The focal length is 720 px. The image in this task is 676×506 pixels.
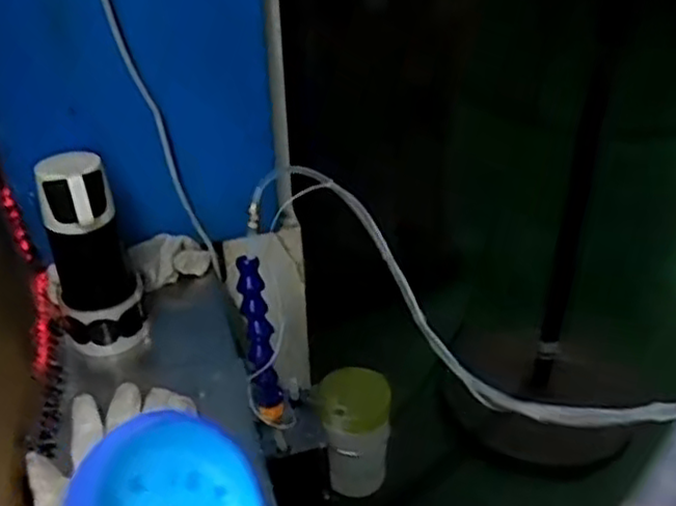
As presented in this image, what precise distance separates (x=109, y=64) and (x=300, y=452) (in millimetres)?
425

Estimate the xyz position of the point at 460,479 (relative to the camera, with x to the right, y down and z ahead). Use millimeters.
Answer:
(224, 414, 1319)

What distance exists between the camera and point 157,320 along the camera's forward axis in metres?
0.787

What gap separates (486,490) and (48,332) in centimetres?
88.0

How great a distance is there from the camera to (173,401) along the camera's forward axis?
2.194ft

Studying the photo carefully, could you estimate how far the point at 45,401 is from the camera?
2.224ft

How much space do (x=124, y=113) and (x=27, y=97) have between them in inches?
3.82

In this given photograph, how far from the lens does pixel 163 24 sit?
0.833 metres

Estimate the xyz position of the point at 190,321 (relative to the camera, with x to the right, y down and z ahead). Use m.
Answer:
(-0.164, 0.077, 0.800)

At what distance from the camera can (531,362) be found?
5.650 feet

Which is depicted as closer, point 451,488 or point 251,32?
point 251,32

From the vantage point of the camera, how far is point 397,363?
5.413ft

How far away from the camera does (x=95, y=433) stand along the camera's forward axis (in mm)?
628

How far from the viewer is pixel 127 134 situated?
2.507 ft

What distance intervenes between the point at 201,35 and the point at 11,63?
21.1cm

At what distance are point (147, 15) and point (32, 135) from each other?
196mm

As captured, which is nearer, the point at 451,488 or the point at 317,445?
the point at 317,445

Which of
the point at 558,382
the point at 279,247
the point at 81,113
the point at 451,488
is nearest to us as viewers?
the point at 81,113

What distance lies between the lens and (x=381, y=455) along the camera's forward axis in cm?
76.0

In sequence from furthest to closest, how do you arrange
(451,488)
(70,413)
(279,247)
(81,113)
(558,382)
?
(558,382) > (451,488) > (279,247) > (81,113) > (70,413)

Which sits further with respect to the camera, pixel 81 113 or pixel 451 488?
pixel 451 488

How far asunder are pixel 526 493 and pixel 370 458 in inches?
27.04

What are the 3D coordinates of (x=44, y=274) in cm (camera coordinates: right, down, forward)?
(-32.6, 2.4, 80.0)
